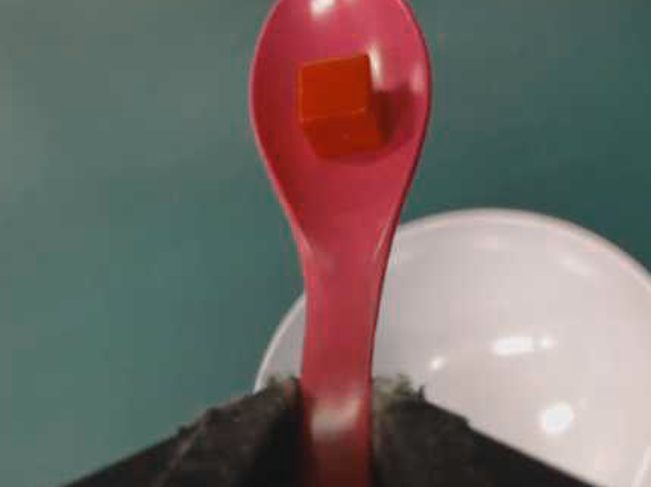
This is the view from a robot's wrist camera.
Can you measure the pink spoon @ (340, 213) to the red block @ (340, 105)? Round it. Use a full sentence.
The segment joining the pink spoon @ (340, 213) and the red block @ (340, 105) has a length of 2cm.
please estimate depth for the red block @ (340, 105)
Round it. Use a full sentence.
The red block @ (340, 105) sits 16cm from the camera.
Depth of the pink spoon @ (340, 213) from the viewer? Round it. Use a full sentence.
Measured from the camera, the pink spoon @ (340, 213) is 17cm away.
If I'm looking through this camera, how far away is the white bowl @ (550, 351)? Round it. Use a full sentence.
The distance from the camera to the white bowl @ (550, 351) is 38cm.
